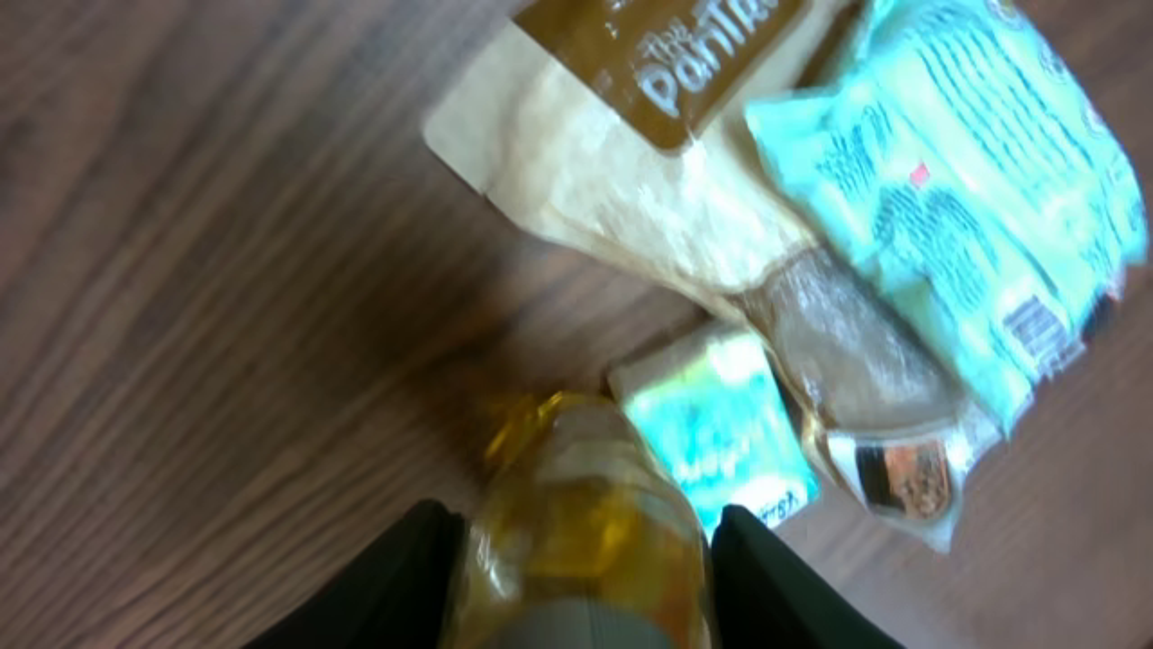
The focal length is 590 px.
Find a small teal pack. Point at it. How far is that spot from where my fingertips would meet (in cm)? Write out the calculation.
Where the fingertips would meet: pixel (572, 532), depth ≈ 9.5 cm
Small teal pack: pixel (698, 395), depth ≈ 18.4 cm
Forward = object depth - fingertip depth = 18.4 - 9.5 = 8.9 cm
Right of the fingertips ≈ 3.9 cm
Down from the fingertips ≈ -1.2 cm
Straight-line distance = sqrt(forward^2 + right^2 + down^2) = sqrt(8.9^2 + 3.9^2 + (-1.2)^2) = 9.8 cm
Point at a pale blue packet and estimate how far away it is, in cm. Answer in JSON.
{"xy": [950, 163], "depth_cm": 16.0}
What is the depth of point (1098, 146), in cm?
15.5
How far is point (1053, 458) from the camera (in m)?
0.257
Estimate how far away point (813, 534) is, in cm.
24.3
